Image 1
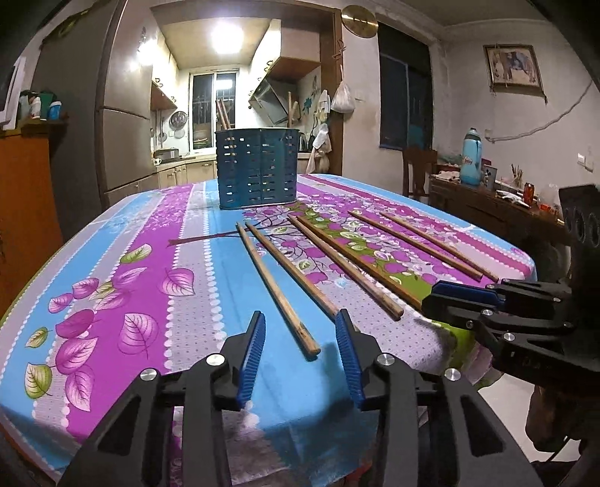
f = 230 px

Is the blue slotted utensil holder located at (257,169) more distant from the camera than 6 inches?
Yes.
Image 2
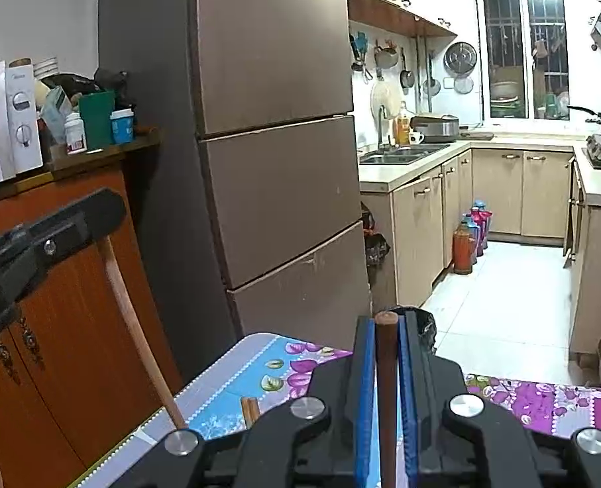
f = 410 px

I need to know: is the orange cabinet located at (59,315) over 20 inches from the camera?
Yes.
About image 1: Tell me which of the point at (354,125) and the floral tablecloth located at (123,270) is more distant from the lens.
The point at (354,125) is further away.
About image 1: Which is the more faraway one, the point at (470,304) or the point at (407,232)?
The point at (407,232) is further.
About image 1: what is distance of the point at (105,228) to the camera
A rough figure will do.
It's roughly 12 inches from the lens.
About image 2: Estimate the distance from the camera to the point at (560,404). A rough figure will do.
18 inches or so.
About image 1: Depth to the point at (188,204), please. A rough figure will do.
It's roughly 17 inches from the lens.
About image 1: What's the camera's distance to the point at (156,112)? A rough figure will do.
About 95 inches.
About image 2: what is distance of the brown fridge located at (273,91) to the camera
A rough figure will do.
The depth is 37 inches.
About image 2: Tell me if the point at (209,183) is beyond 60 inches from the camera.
No.
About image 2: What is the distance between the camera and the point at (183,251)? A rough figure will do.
About 40 inches from the camera.
